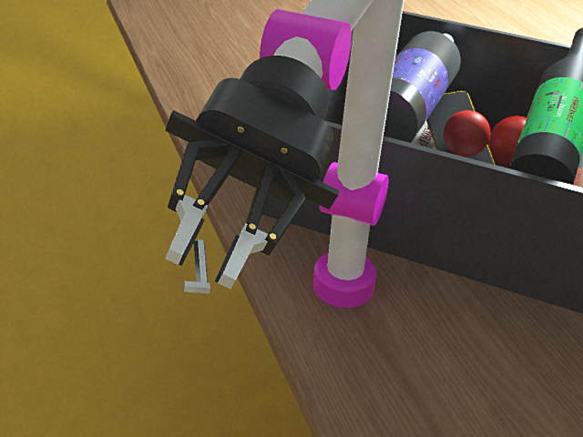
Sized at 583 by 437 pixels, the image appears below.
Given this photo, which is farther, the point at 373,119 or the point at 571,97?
the point at 571,97

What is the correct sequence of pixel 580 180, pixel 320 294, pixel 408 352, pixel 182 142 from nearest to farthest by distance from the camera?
pixel 408 352
pixel 320 294
pixel 580 180
pixel 182 142

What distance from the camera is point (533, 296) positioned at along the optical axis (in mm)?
939

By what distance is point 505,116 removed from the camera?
124.2 cm

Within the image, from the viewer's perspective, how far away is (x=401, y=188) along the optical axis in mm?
930

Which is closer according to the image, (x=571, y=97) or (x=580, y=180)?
(x=571, y=97)

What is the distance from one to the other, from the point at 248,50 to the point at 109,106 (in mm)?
1281

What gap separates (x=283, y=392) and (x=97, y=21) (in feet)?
6.984

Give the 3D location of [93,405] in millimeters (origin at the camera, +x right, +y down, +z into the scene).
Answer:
(-429, 405, 1612)

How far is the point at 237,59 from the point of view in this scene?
1.437 meters

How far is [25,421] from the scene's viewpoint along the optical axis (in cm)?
157.2

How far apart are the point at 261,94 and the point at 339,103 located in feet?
2.330

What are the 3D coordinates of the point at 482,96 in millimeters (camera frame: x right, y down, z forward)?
(318, -202, 1240)

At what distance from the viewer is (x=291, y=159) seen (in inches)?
21.02

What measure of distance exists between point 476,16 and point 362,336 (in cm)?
102.7

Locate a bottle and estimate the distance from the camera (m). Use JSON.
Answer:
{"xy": [419, 83], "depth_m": 0.968}

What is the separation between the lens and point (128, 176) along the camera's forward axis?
7.533ft

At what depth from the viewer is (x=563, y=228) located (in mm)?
867
